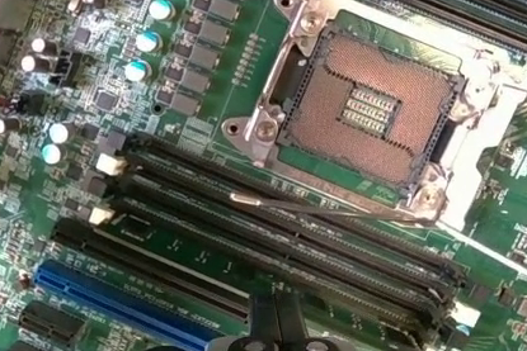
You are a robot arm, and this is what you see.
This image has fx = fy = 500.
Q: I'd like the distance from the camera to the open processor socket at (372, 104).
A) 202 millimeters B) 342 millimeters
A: A
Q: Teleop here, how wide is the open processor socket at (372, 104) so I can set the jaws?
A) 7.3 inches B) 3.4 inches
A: B
